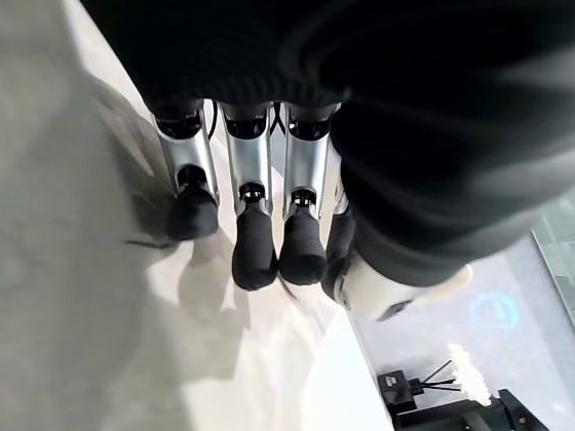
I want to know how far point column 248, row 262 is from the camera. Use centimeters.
That's 12.2 cm.

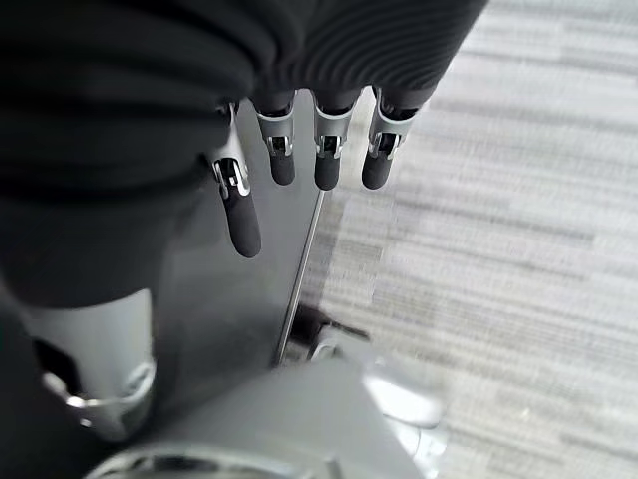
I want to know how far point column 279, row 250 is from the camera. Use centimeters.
That's 23.0 cm.

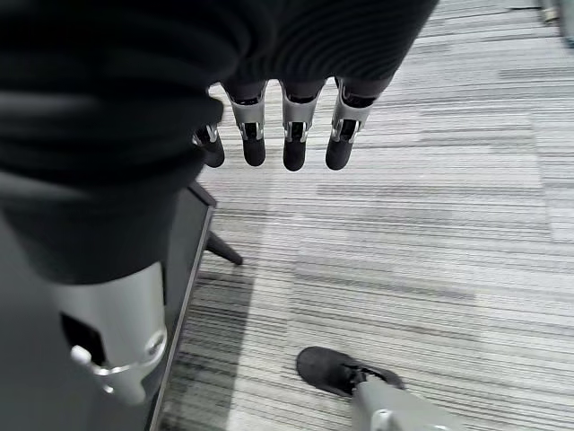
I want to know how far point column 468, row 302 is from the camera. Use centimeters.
That's 50.8 cm.

